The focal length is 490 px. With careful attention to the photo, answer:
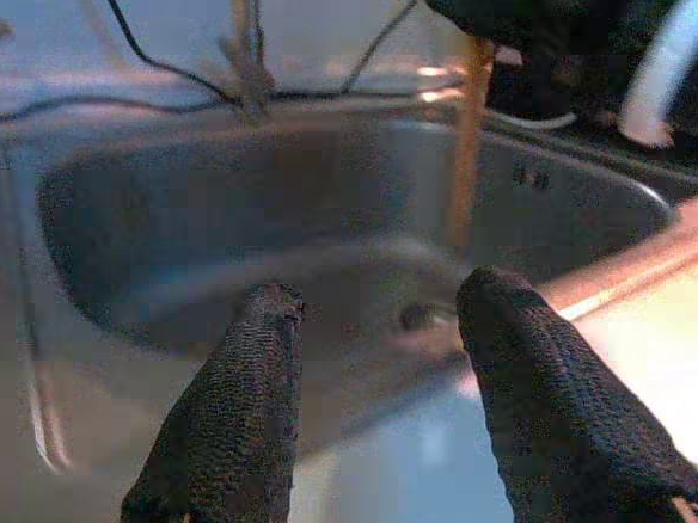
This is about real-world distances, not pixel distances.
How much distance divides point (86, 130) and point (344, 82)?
332 mm

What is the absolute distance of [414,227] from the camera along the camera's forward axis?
63.0cm

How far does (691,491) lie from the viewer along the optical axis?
0.172 feet

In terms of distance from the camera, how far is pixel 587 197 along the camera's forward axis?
0.475m

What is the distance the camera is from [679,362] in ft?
0.705

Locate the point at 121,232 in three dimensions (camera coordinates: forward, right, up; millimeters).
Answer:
(442, -209, 26)

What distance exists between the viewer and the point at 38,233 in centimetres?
27.9

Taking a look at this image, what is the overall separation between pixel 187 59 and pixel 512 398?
1.760 ft

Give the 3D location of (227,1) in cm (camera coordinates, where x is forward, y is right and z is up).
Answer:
(50.8, -12.7, 27.3)

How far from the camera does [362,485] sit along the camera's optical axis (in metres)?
0.145

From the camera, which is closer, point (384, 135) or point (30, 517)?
point (30, 517)

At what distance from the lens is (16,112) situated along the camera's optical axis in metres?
0.450

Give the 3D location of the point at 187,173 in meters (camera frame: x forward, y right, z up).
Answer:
(0.479, -0.160, 0.086)

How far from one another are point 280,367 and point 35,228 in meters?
0.274

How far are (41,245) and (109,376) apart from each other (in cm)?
13.1

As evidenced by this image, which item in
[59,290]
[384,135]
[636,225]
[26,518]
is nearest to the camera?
[26,518]

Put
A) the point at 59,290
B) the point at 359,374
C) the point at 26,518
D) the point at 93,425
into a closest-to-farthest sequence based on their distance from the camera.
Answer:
1. the point at 26,518
2. the point at 93,425
3. the point at 359,374
4. the point at 59,290

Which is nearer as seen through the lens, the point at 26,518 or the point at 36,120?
the point at 26,518

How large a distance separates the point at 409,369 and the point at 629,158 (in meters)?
0.434

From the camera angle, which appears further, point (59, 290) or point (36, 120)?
point (36, 120)

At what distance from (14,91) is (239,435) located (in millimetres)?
519

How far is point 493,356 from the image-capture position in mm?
83

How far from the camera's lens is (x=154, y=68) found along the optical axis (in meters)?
0.499
